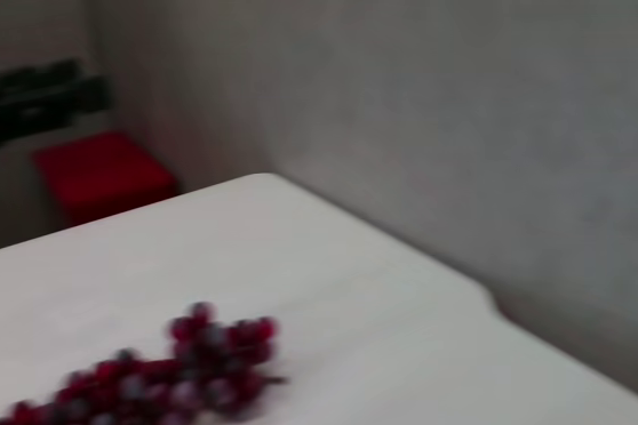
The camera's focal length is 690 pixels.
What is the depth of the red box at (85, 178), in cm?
121.7
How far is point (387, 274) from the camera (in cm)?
65.0
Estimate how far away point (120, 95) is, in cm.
132.0
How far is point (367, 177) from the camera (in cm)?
71.9
